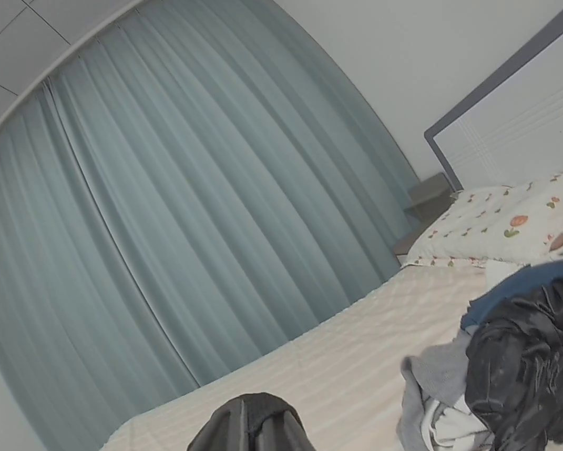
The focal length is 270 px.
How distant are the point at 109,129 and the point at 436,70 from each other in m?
1.804

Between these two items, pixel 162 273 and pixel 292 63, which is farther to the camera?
pixel 292 63

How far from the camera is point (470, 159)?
3.331ft

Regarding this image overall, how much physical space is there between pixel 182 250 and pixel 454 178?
1427 mm

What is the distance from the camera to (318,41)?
1569 millimetres

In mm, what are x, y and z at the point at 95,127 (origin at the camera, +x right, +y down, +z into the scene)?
(-1204, -694, 1528)

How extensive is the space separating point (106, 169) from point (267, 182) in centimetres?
102.1

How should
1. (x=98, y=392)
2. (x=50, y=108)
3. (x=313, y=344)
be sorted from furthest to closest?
1. (x=50, y=108)
2. (x=98, y=392)
3. (x=313, y=344)

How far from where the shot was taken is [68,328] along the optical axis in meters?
1.380

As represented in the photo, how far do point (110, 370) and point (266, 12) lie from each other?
2595 mm

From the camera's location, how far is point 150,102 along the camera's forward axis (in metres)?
1.549

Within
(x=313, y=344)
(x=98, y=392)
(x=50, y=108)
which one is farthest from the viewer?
(x=50, y=108)

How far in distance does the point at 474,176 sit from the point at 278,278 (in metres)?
1.051

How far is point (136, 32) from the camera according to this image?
1621 millimetres

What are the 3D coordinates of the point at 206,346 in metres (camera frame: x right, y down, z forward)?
(-0.415, 0.675, 1.396)

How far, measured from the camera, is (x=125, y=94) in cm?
155.7

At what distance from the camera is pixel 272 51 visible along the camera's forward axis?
1607 millimetres

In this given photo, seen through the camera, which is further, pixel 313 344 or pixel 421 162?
pixel 421 162

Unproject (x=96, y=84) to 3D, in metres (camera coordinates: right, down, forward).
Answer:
(-1.256, -1.045, 1.568)

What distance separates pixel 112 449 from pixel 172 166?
146.3 centimetres

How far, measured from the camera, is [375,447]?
1.100ft

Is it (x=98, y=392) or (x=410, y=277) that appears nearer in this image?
(x=410, y=277)

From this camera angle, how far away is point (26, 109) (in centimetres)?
155.3
